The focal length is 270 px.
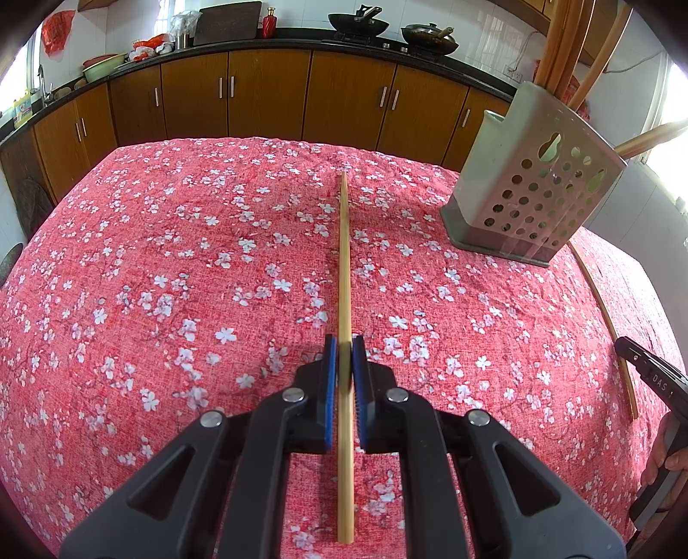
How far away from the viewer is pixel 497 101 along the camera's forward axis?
3.089 feet

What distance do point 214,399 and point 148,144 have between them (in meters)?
0.339

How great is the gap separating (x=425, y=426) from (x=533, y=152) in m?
0.172

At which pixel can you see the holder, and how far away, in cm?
(533,189), 14.9 cm

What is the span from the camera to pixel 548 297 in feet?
0.607

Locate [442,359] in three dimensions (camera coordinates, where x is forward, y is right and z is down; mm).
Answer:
(135, 55, 44)

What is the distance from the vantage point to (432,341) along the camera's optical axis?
141mm

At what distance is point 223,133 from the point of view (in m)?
1.077

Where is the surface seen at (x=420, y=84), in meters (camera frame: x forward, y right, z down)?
(0.930, 0.354, -0.899)

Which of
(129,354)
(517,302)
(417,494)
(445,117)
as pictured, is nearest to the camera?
(417,494)

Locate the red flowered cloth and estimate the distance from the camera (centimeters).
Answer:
[172, 258], 14.6 centimeters

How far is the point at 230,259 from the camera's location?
153mm

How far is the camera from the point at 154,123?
93.5cm

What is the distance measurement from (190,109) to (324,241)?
1333 mm

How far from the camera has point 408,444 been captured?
0.057 metres

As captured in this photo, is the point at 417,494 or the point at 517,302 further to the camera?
the point at 517,302

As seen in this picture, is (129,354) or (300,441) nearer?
(300,441)

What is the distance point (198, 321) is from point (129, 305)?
0.166ft

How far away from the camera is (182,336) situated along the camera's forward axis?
117 millimetres
